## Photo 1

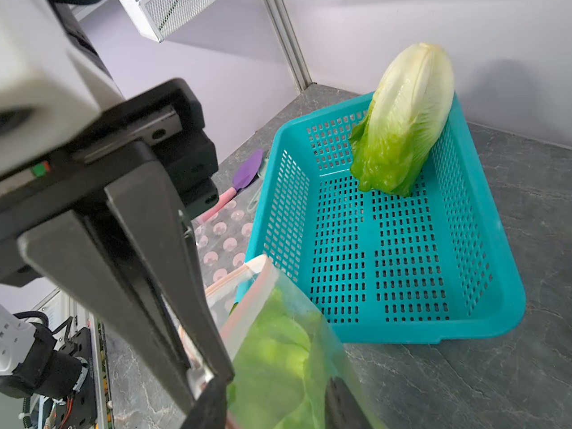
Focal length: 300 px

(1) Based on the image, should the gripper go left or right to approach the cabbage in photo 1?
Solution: right
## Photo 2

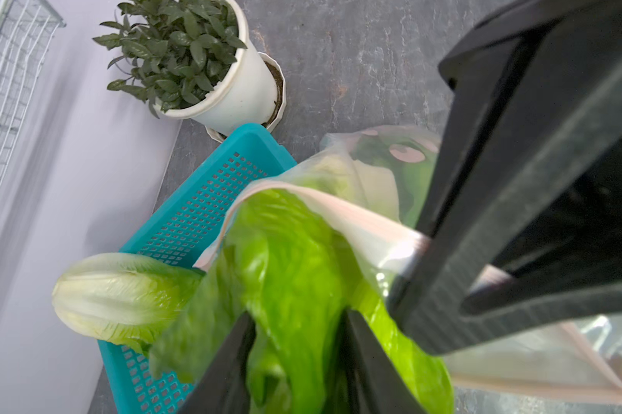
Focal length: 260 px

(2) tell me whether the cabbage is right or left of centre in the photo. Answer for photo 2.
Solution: left
